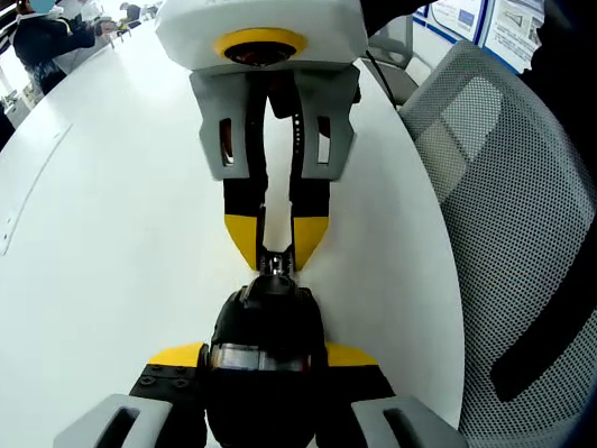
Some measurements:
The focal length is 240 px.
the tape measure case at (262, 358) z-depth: 0.072 m.
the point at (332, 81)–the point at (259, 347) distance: 0.123 m.
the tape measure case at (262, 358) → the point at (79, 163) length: 0.367 m.
